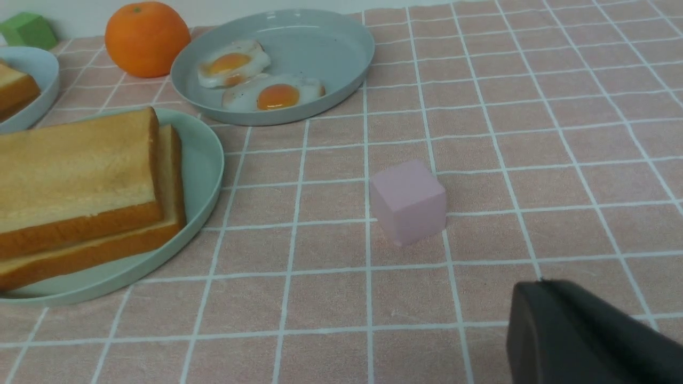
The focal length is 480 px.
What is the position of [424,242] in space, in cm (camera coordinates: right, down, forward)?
(4.4, 2.6, 29.6)

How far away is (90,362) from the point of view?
10.25 inches

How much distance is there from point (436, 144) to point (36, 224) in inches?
10.37

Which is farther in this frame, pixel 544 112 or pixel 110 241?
pixel 544 112

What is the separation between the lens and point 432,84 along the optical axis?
42.3cm

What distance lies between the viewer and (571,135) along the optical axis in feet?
1.167

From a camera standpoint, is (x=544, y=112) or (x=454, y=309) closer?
(x=454, y=309)

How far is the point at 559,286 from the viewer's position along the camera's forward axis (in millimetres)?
103

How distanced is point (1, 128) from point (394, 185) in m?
0.343

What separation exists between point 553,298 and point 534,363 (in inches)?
0.74

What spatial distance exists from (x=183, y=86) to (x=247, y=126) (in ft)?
0.273

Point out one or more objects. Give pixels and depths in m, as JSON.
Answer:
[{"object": "pink cube", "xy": [408, 201], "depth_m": 0.274}, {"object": "mint-green plate", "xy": [203, 170], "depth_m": 0.358}]

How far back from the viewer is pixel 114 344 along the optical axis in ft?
0.875

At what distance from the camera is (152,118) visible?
0.350m

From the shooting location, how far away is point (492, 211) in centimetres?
30.9

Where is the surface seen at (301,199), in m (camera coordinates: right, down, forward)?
(-0.035, -0.001, 0.334)

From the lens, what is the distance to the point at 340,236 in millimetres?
307

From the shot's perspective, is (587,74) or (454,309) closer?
(454,309)
